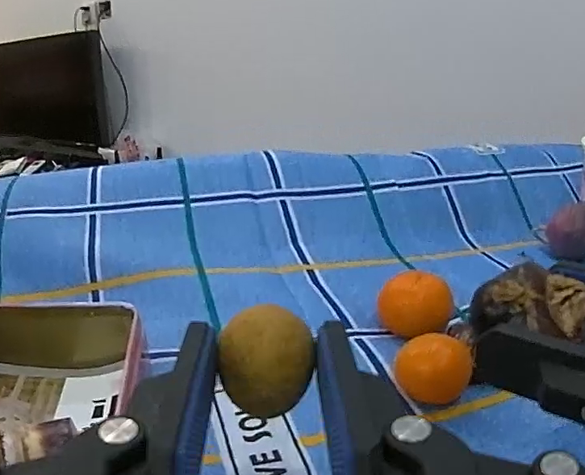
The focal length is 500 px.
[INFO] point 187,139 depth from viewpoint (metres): 1.67
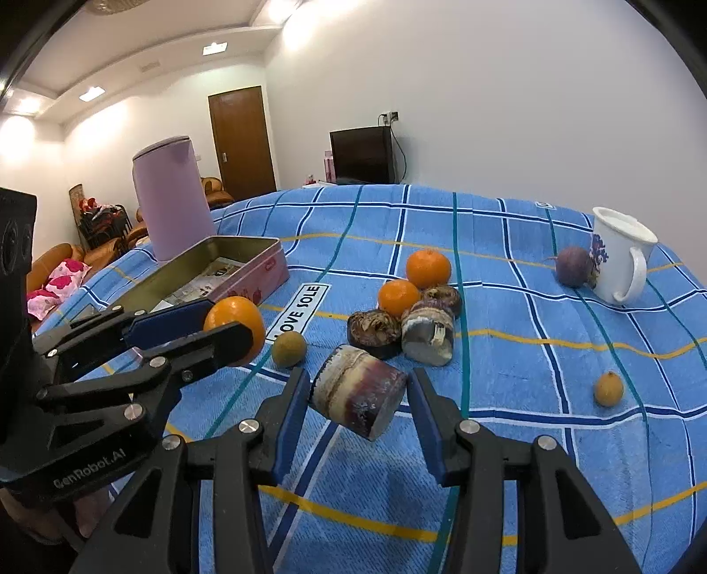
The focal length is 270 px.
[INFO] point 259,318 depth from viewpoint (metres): 0.14
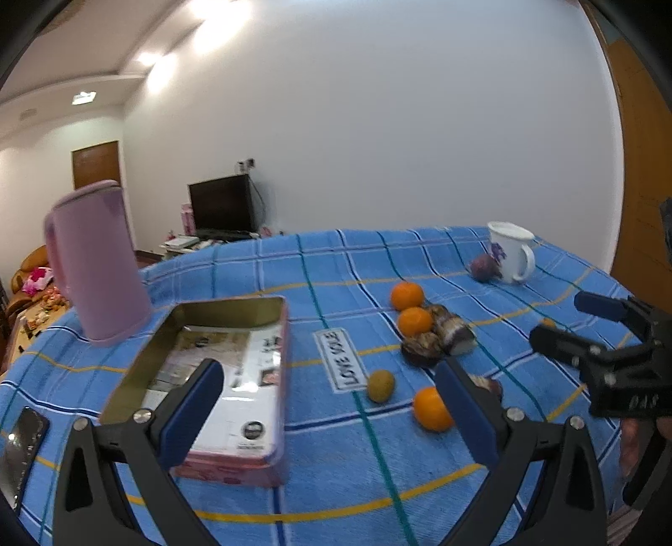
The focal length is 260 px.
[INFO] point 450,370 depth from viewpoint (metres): 0.09
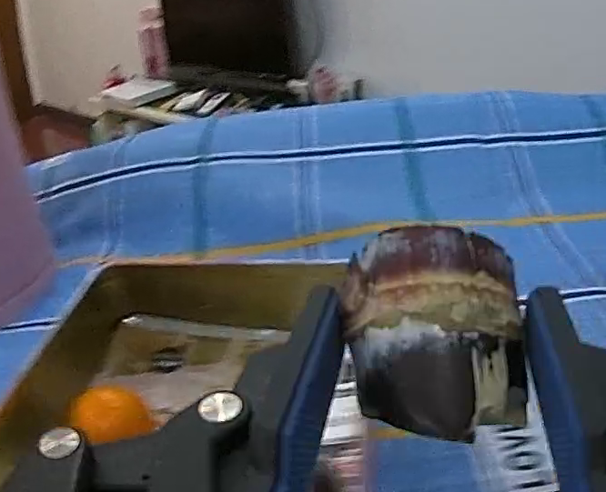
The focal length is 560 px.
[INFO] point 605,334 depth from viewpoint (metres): 0.25
